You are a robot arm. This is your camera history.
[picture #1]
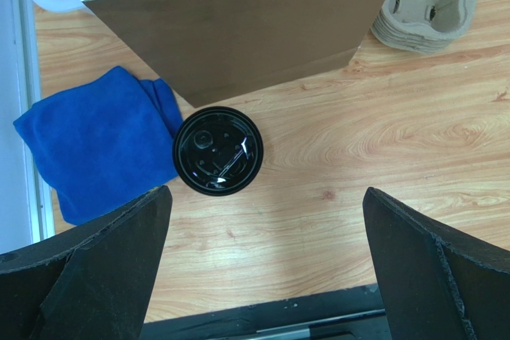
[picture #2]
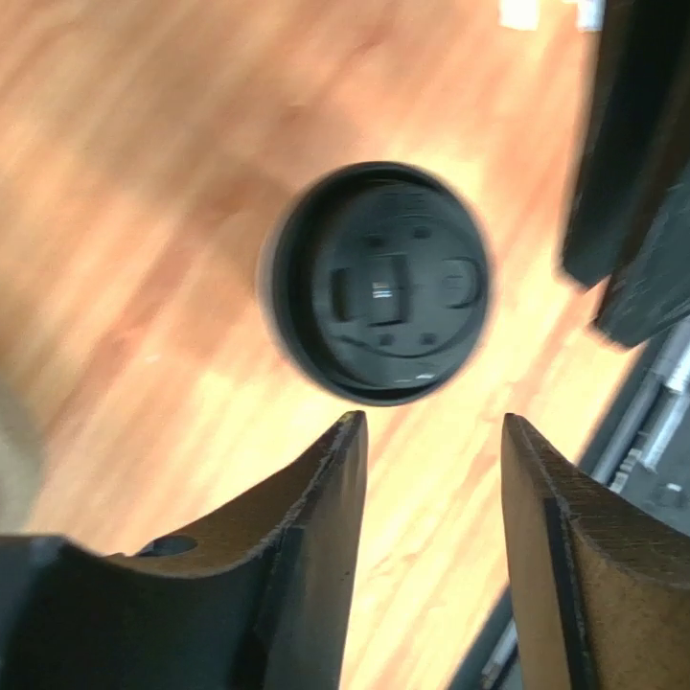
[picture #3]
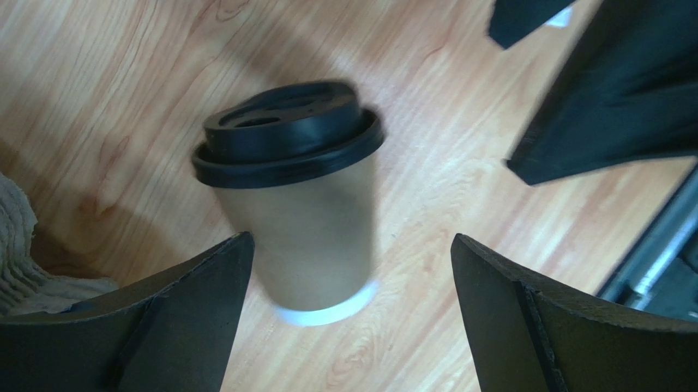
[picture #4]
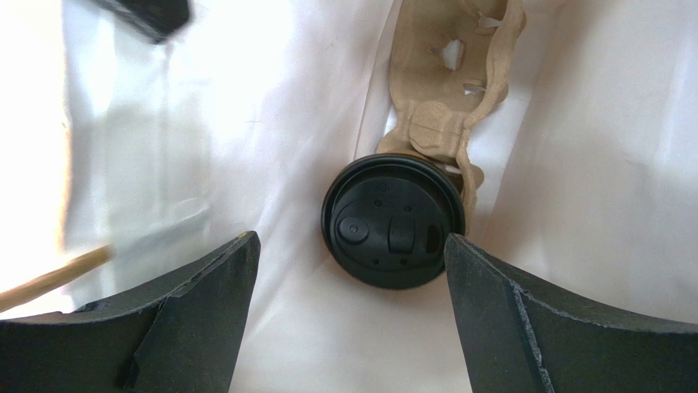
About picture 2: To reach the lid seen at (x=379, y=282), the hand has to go left.
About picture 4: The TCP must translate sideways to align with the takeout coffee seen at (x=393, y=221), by 23 mm to the right.
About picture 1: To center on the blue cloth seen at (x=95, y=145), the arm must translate left.
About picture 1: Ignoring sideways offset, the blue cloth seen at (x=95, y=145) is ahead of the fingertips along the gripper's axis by 183 mm.
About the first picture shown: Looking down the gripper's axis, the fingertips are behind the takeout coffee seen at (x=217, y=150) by 148 mm.
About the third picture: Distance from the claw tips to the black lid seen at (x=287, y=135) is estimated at 52 mm.
